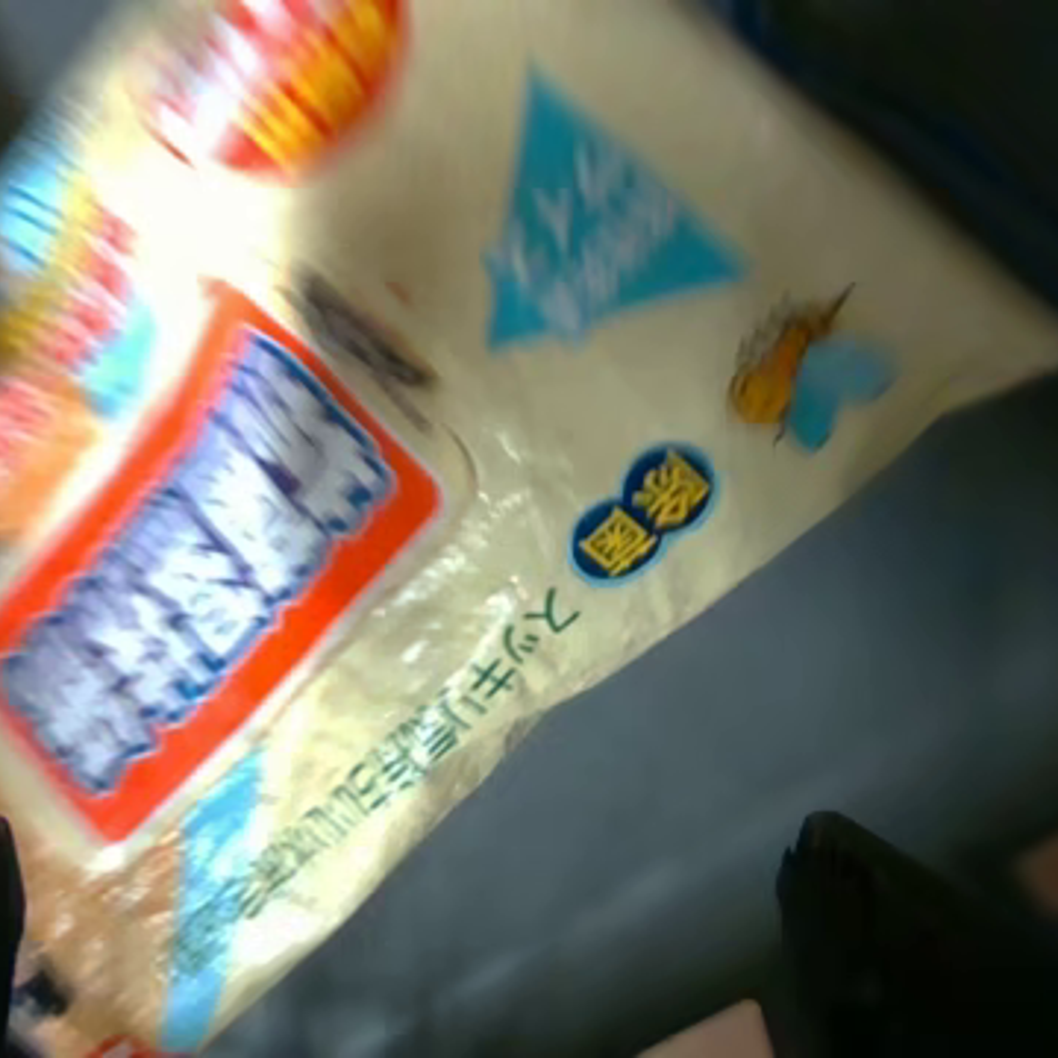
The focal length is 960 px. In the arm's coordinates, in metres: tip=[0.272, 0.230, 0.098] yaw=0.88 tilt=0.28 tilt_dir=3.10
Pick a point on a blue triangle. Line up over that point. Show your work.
Blue triangle: at (609, 248)
Going straight down, the gripper lands at: (431, 719)
Error right in the picture: about 0.021 m
Error up in the picture: about 0.061 m
Picture right, in the arm's axes = (cos(yaw), sin(yaw)) = (cos(0.88), sin(0.88)) = (0.637, 0.771)
Picture up, in the arm's axes = (-sin(yaw), cos(yaw)) = (-0.771, 0.637)
Move = error right * picture right + error up * picture up = 0.021 * (0.637, 0.771) + 0.061 * (-0.771, 0.637) = (-0.034, 0.055) m
Target = tip + move = (0.272, 0.230) + (-0.034, 0.055) = (0.238, 0.285) m
Length of the move = sqrt((-0.034)^2 + 0.055^2) = 0.065 m
Lined up to begin with (within 0.02 m)? 0.065 >= 0.02, so no
